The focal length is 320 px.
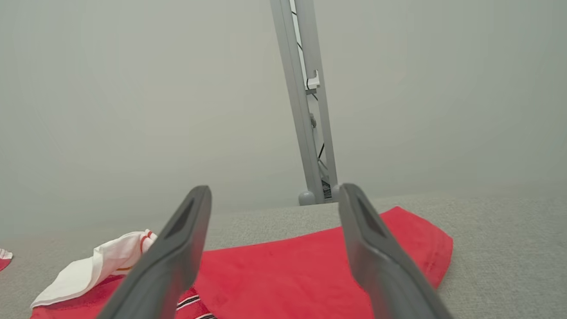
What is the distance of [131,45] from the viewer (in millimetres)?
628

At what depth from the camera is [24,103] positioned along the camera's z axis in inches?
27.13

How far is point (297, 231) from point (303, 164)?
0.34 metres

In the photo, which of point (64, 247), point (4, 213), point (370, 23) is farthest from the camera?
point (4, 213)

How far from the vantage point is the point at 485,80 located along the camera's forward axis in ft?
1.95

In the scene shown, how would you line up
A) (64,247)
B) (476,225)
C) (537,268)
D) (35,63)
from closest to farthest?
(537,268) → (476,225) → (64,247) → (35,63)

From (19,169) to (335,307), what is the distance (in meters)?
0.88

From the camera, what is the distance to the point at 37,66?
65.5cm

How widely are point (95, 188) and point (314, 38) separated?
623mm

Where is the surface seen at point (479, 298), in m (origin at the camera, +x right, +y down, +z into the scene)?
(0.147, 0.104, 0.237)

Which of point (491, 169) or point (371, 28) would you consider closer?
point (371, 28)

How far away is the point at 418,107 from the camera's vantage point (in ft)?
2.07

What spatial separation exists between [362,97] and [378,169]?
16.3cm

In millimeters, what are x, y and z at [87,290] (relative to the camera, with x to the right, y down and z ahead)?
(-197, 131, 304)

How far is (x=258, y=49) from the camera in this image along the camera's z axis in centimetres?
61.4

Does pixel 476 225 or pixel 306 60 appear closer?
pixel 476 225

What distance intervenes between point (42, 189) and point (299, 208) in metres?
0.72

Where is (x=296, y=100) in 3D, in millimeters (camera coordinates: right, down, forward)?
(26, -120, 649)

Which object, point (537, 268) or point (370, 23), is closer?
point (537, 268)

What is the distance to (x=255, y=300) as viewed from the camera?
24.9 centimetres

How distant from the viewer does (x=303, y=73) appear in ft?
2.09

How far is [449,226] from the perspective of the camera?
329 millimetres

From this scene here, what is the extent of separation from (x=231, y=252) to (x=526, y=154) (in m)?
0.63
